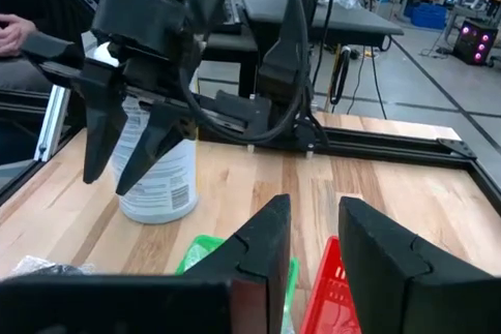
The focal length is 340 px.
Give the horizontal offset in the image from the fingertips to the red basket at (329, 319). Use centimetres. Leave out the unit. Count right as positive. 4.0
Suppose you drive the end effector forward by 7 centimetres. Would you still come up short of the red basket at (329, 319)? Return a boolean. True
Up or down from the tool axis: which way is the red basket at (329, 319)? down
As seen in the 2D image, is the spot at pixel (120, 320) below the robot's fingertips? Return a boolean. True
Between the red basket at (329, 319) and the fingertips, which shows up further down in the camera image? The red basket at (329, 319)
